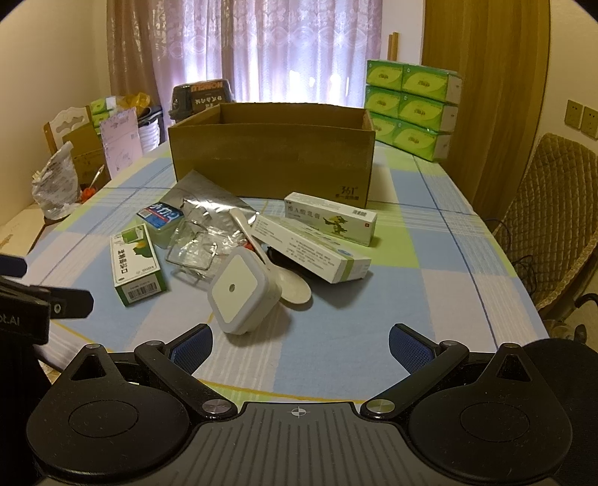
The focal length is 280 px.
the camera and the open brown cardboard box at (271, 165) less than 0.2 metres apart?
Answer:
Nope.
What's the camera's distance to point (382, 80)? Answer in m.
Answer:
~0.641 metres.
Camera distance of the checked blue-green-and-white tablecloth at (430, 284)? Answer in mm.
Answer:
~303 millimetres.
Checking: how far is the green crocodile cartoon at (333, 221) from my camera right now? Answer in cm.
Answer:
~36.2 centimetres.
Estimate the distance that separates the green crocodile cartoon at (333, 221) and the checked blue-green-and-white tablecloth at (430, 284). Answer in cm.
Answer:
~14.8 centimetres.
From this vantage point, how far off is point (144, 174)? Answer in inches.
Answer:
~21.9 inches.
